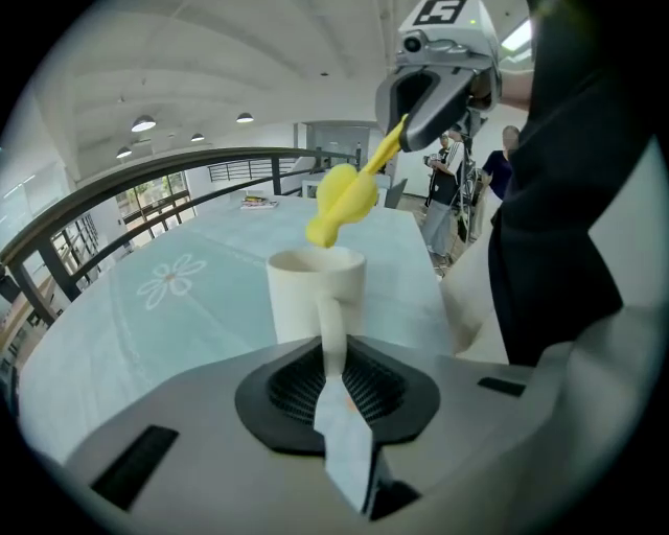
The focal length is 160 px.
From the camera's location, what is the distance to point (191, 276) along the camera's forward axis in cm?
23.4

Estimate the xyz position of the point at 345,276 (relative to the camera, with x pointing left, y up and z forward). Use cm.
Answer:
(-1.0, -1.0, 11.1)

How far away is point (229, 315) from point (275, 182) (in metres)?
1.294

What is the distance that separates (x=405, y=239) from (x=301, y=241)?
26.1cm

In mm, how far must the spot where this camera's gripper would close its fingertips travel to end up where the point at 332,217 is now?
82

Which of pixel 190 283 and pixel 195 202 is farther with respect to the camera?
pixel 195 202

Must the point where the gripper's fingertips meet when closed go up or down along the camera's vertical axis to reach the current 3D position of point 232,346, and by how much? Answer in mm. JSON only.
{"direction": "down", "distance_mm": 43}

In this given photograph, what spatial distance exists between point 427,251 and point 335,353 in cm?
35.2

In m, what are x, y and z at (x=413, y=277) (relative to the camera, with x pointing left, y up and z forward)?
(-0.147, -0.028, 0.262)

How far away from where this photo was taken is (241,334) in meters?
0.163

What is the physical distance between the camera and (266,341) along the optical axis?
16.0 cm

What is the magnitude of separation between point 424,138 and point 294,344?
7.06 inches

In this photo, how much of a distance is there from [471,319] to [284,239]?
0.372 metres

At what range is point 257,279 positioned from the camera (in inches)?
9.52

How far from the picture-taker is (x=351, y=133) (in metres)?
4.871

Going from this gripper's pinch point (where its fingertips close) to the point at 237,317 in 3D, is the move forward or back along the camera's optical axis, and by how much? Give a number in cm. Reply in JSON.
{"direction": "forward", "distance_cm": 7.2}

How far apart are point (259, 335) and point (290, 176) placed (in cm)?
162.6

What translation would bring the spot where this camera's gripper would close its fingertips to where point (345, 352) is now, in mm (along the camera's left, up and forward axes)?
(-1, -3, -21)

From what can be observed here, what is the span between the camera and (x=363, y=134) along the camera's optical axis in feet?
15.798

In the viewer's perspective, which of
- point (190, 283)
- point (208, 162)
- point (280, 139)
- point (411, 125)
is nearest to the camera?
point (411, 125)

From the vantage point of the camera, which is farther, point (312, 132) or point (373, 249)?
point (312, 132)

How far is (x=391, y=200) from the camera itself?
134.0 centimetres

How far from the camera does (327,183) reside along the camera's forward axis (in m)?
0.096

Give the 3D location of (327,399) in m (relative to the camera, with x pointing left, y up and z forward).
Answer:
(0.003, -0.126, 0.117)

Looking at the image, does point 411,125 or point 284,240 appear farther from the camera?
point 284,240

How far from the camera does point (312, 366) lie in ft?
0.267

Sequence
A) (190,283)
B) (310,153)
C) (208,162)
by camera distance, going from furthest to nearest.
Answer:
(310,153) > (208,162) > (190,283)
